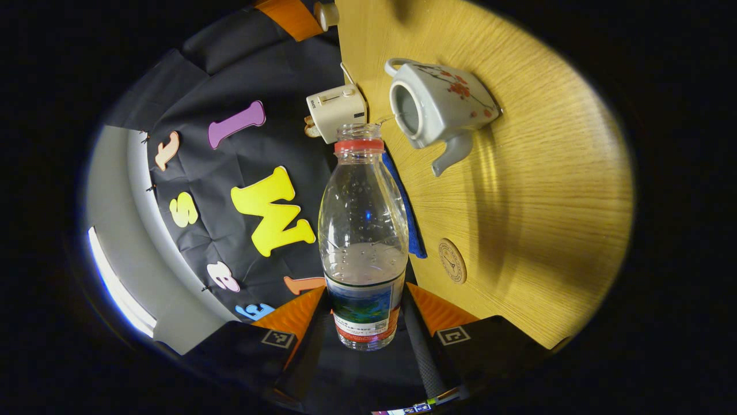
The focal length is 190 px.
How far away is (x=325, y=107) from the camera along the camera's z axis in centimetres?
36.9

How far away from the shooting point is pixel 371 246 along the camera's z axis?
9.5 cm

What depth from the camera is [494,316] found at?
6.4 centimetres

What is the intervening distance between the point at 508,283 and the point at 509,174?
15.1cm

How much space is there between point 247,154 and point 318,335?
2.415 feet

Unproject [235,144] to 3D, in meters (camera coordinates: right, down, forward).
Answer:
(-0.539, -0.300, 0.554)

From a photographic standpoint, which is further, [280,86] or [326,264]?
[280,86]

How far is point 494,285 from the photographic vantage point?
18.9 centimetres

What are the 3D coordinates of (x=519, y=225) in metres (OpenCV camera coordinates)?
(0.154, 0.018, 0.137)

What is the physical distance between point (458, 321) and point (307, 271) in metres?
0.686

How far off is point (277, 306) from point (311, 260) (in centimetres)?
41.1

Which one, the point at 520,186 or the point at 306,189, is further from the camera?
the point at 306,189

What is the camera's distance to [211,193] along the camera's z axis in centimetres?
58.9

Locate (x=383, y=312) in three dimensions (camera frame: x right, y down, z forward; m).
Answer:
(0.010, 0.076, 0.102)

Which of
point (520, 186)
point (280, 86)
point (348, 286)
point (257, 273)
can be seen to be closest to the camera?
point (348, 286)

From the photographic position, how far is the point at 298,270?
66.1cm

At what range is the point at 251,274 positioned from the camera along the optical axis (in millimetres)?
674

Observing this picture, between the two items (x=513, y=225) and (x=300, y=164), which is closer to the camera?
(x=513, y=225)

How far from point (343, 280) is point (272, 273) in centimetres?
75.3

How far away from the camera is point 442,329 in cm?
6.5

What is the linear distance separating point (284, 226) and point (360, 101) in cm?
53.6

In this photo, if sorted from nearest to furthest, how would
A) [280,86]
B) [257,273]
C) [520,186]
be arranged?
[520,186] → [280,86] → [257,273]

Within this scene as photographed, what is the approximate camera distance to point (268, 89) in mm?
514
